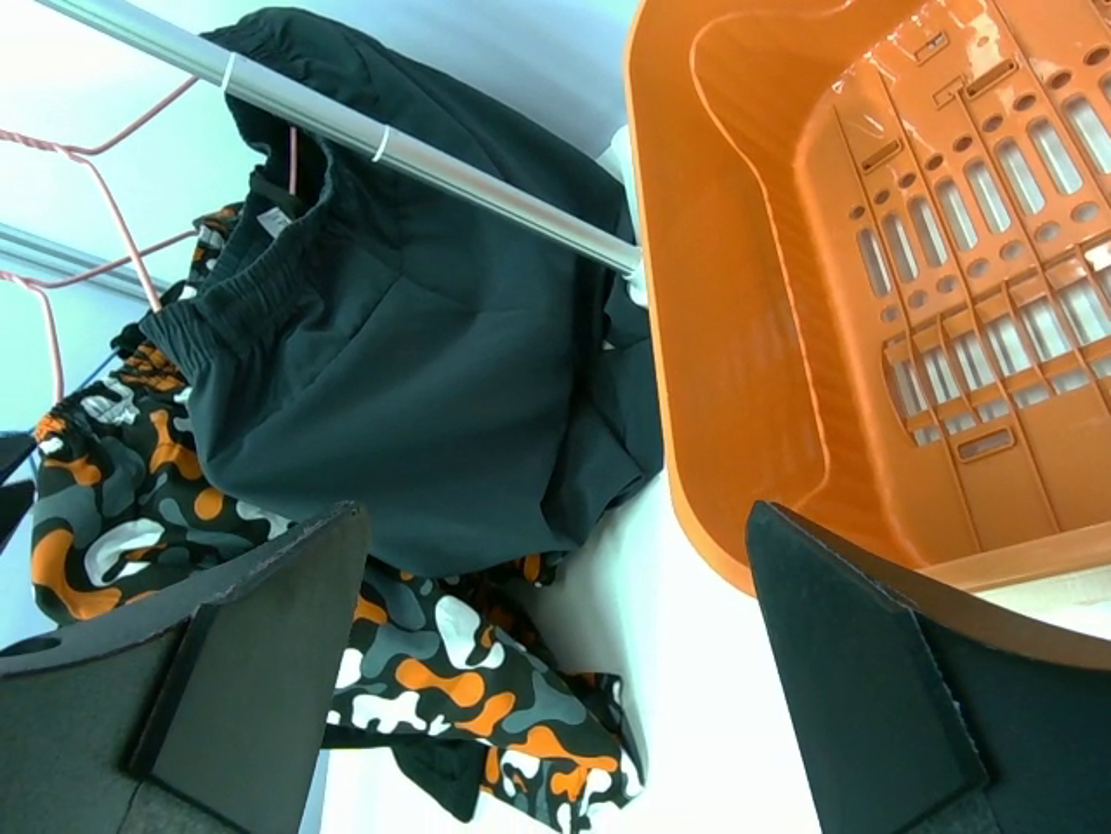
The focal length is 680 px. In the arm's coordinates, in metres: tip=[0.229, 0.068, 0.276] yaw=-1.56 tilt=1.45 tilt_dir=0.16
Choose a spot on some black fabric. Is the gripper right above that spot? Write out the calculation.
Black fabric: pixel (403, 357)
Where the gripper would land: (1025, 641)
Offset right in the image ≈ -0.229 m
Offset up in the image ≈ 0.189 m
Image right, in the arm's axes = (cos(yaw), sin(yaw)) = (cos(-1.56), sin(-1.56)) = (0.011, -1.000)
Image up, in the arm's axes = (-sin(yaw), cos(yaw)) = (1.000, 0.011)
Move = offset right · image right + offset up · image up = -0.229 · (0.011, -1.000) + 0.189 · (1.000, 0.011) = (0.186, 0.231) m
Target = tip + move = (0.229, 0.068) + (0.186, 0.231) = (0.415, 0.299) m
Length of the move = √(0.186² + 0.231²) = 0.297 m
Lined up (within 0.02 m)? 0.297 ≥ 0.02, so no
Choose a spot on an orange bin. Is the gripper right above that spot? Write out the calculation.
Orange bin: pixel (874, 174)
Where the gripper would land: (1025, 641)
Offset right in the image ≈ 0.004 m
Offset up in the image ≈ 0.272 m
Image right, in the arm's axes = (cos(yaw), sin(yaw)) = (cos(-1.56), sin(-1.56)) = (0.011, -1.000)
Image up, in the arm's axes = (-sin(yaw), cos(yaw)) = (1.000, 0.011)
Move = offset right · image right + offset up · image up = 0.004 · (0.011, -1.000) + 0.272 · (1.000, 0.011) = (0.272, -0.001) m
Target = tip + move = (0.229, 0.068) + (0.272, -0.001) = (0.501, 0.067) m
Length of the move = √(0.272² + (-0.001)²) = 0.272 m
Lined up (within 0.02 m)? 0.272 ≥ 0.02, so no
